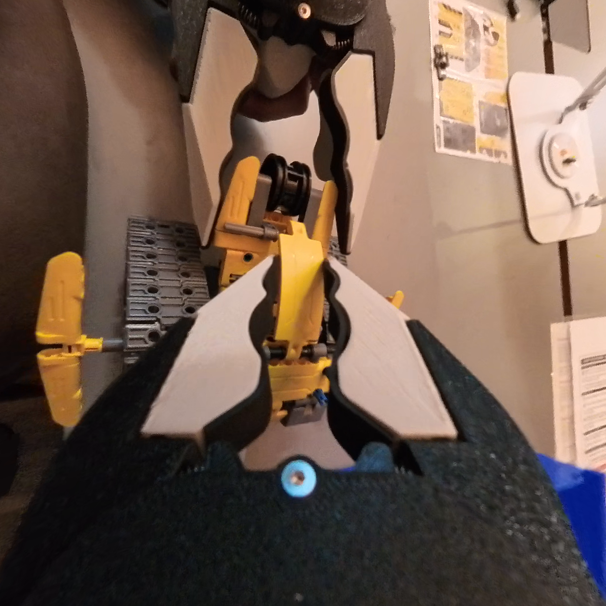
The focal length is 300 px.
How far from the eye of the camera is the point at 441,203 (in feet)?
1.11

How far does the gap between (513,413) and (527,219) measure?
0.25m

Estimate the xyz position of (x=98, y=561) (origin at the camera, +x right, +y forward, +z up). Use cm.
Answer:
(-2.9, 4.5, -3.7)

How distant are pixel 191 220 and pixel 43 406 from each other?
74.8cm

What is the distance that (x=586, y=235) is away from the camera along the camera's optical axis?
0.43 meters

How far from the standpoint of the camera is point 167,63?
234 millimetres

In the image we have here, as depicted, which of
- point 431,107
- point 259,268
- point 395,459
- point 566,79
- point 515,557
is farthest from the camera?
point 566,79

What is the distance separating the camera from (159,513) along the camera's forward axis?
49 mm

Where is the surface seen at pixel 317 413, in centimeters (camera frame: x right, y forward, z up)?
(0.8, 17.3, -6.1)

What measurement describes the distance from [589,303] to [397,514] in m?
0.57

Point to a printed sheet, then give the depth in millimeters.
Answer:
(469, 79), 350 millimeters

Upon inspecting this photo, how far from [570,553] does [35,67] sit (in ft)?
0.99

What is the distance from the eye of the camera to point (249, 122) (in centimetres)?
25.9

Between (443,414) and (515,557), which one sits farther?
(443,414)

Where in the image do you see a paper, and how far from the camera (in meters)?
[603, 395], 0.456 meters

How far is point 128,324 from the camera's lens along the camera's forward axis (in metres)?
0.13

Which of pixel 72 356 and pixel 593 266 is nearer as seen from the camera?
pixel 72 356

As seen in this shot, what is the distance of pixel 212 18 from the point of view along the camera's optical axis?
12.2 centimetres

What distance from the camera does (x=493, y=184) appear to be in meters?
0.37
